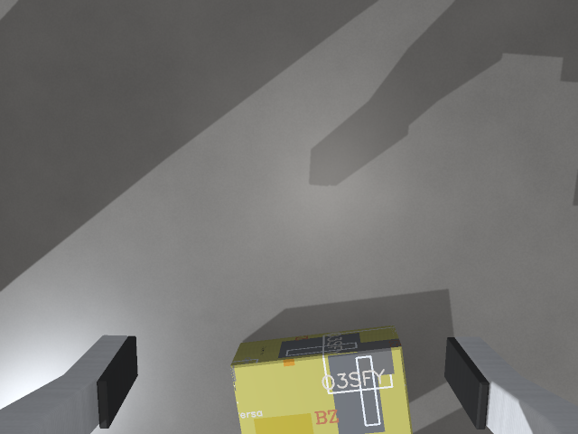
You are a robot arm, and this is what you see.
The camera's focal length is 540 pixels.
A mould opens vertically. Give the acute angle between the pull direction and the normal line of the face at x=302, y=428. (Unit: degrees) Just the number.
0

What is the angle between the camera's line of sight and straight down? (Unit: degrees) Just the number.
9

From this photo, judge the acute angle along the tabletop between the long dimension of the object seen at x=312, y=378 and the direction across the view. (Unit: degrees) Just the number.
8

